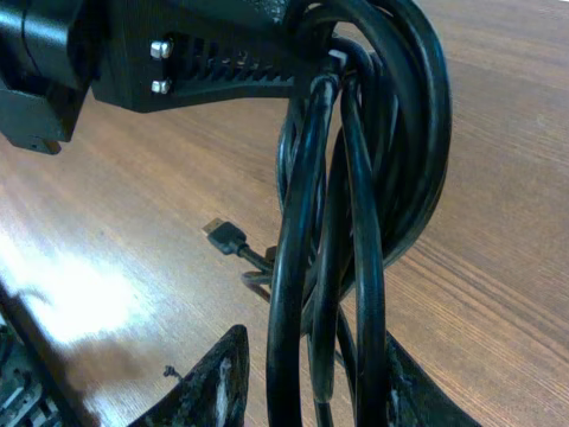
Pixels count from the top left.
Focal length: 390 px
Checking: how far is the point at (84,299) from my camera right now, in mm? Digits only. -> 486
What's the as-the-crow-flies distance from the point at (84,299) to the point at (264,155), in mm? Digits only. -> 285
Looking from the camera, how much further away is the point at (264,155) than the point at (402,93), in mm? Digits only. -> 402
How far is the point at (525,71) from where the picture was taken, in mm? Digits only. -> 439
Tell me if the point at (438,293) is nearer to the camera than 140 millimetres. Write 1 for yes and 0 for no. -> 0
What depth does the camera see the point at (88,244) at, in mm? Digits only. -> 530
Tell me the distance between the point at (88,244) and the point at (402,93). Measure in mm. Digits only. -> 524
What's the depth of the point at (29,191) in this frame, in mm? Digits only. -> 630
